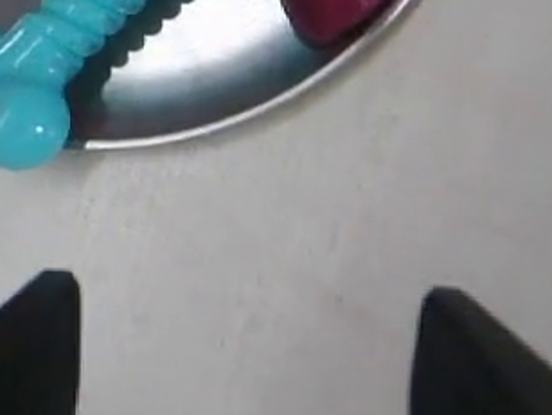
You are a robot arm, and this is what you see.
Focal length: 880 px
Please report the distance between the lens and pixel <60, 167>.
I'd estimate 30.8 centimeters.
distance camera pixel <279, 403>
Pixel <279, 403> sits about 30.5 centimeters away.
At what distance from the camera does pixel <414, 256> appear?
It's 30.5 centimeters away.
Straight-line distance, pixel <414, 256> to pixel <240, 121>?
Looks like 7.4 centimeters.
What's the depth of pixel <240, 121> in this frame?
Approximately 29.5 centimeters.
